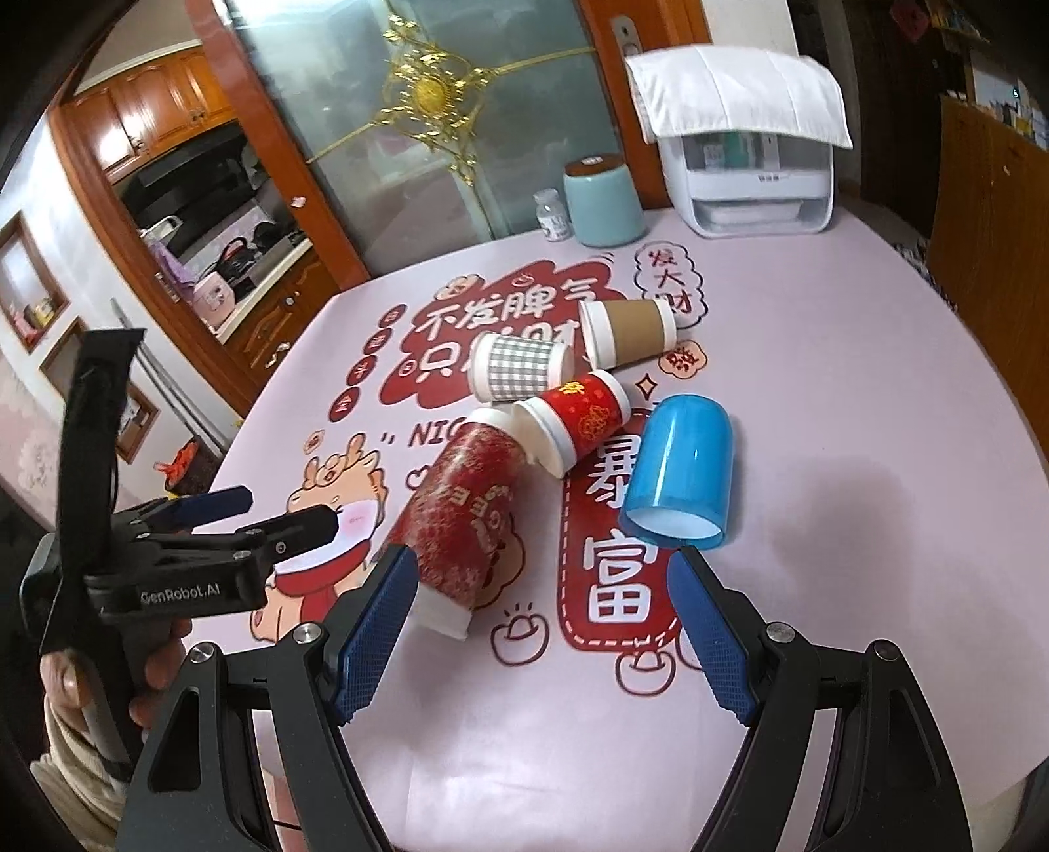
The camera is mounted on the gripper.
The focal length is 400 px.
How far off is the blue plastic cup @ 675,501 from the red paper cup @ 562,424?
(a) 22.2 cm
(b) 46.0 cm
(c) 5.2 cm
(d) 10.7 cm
(d)
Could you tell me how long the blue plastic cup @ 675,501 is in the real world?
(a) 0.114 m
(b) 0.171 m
(a)
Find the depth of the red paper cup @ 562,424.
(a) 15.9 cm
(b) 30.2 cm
(b)
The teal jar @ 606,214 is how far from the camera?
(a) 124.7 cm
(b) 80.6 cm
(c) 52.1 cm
(c)
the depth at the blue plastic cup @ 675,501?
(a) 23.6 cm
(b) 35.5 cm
(a)
